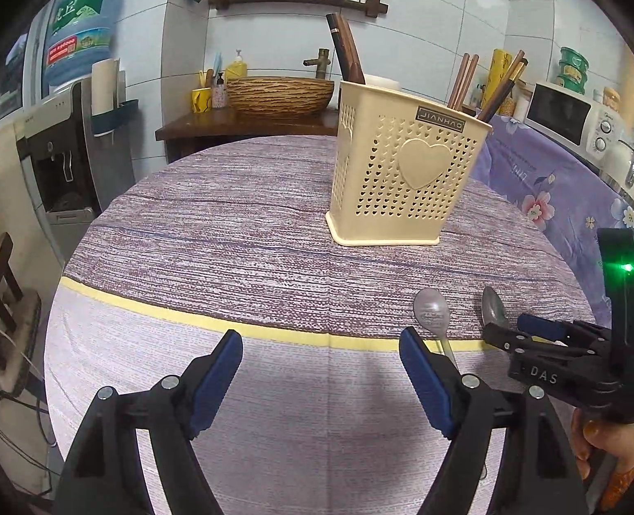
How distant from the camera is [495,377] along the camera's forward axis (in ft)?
0.501

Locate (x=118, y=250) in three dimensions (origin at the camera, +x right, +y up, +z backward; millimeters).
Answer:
(-217, 9, -212)

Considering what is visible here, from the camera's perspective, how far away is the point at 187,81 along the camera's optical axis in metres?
0.744

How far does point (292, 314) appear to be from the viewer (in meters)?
0.188

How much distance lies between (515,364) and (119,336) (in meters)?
0.292

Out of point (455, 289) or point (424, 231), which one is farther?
point (424, 231)

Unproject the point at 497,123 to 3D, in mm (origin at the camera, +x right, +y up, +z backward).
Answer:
(770, 585, -764)

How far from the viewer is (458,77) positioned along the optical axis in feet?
0.693

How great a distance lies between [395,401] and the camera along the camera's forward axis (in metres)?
0.141

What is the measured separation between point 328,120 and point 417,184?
0.670 meters

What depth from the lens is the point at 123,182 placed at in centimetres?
70.7

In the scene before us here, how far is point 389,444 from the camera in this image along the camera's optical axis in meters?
0.118

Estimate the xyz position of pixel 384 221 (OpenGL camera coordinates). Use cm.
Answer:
(6.9, 3.7, -24.7)

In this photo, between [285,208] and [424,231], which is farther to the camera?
[285,208]

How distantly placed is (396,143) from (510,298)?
212 millimetres

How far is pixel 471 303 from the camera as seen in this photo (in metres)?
0.213

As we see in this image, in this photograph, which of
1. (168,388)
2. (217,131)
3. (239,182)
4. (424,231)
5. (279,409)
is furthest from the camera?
(217,131)

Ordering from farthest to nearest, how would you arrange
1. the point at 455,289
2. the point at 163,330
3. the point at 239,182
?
the point at 239,182 → the point at 455,289 → the point at 163,330

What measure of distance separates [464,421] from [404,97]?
20.0 cm

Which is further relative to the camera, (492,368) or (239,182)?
(239,182)

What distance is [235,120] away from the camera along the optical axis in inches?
27.36

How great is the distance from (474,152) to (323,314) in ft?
0.689

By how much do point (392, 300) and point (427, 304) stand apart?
0.103ft
